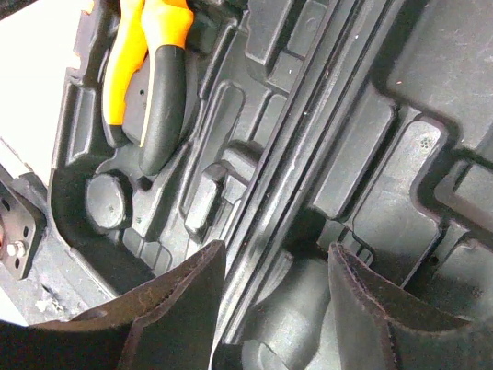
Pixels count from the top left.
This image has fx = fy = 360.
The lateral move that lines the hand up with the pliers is 5.5 cm left.
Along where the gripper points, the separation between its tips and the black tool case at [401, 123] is 2.5 cm.
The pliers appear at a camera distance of 16.2 cm.
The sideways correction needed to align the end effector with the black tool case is 4.7 cm right.
